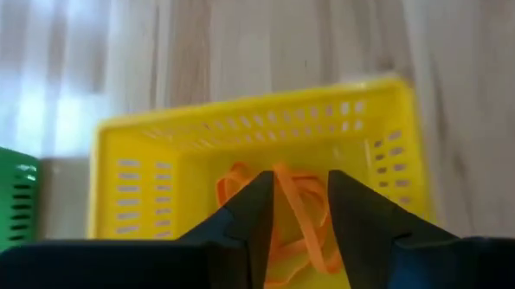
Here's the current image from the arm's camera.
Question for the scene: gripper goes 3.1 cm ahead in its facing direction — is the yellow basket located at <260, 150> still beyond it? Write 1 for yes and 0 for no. 1
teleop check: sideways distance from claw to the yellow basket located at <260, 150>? left: 2.2 cm
